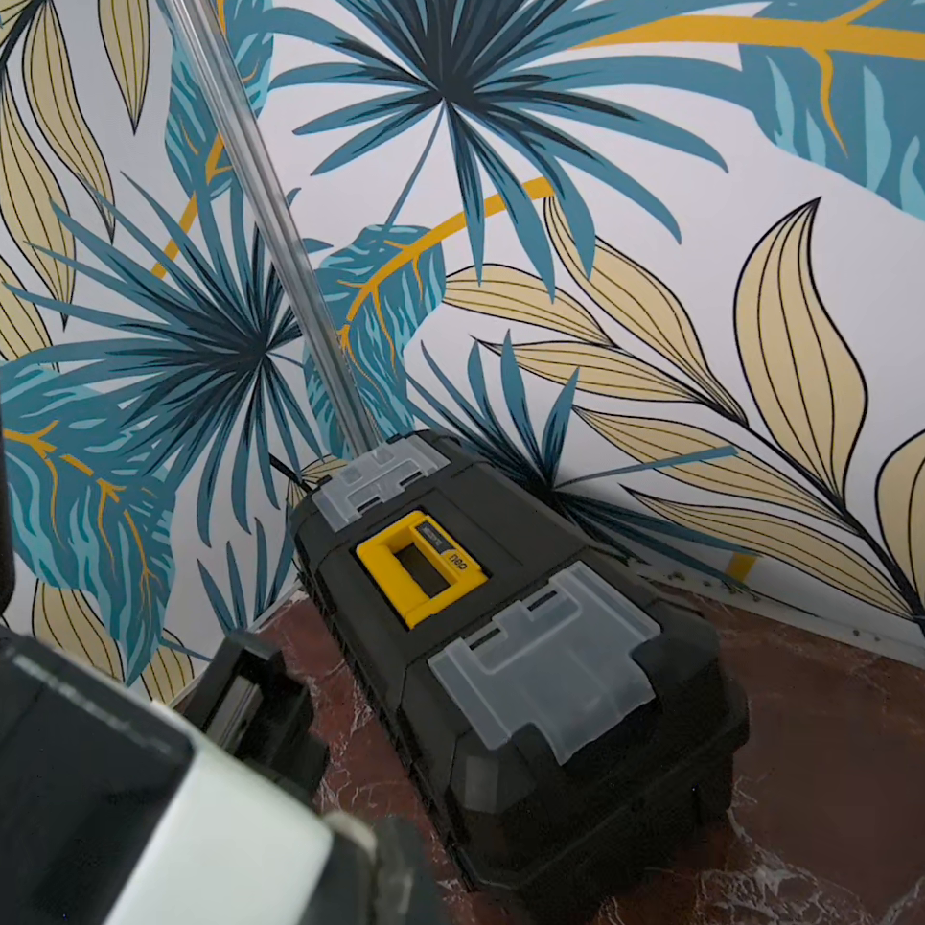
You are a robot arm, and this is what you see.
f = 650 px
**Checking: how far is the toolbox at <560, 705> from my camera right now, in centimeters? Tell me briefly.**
The camera sees the toolbox at <560, 705> at a depth of 38.3 centimeters.

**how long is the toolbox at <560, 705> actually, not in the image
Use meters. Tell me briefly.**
Based on the photo, the length of the toolbox at <560, 705> is estimated at 0.399 meters.

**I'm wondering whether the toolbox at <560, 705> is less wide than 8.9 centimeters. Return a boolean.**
false

